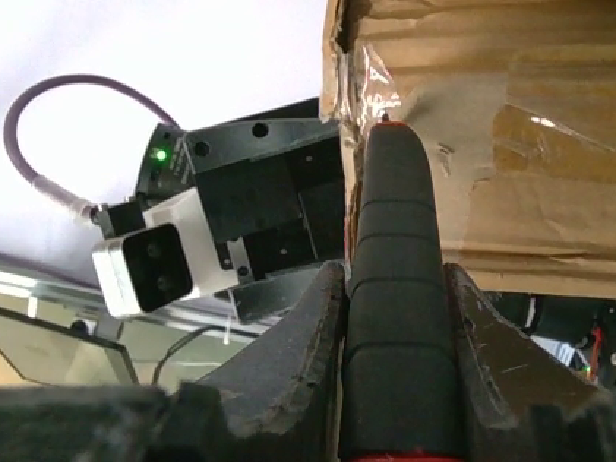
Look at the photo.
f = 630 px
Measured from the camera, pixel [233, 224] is 34.9cm away.
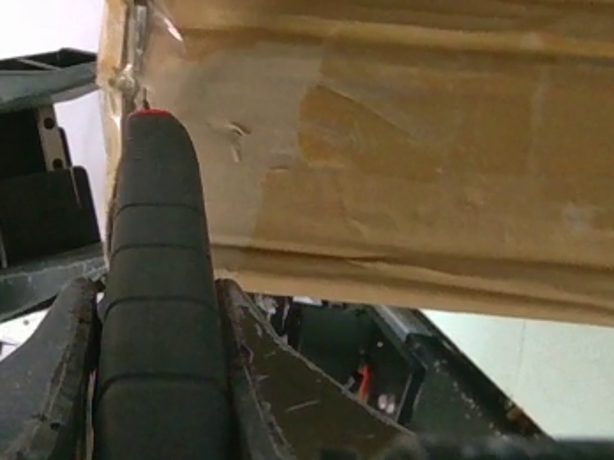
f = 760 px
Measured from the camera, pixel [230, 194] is 23.5cm away.
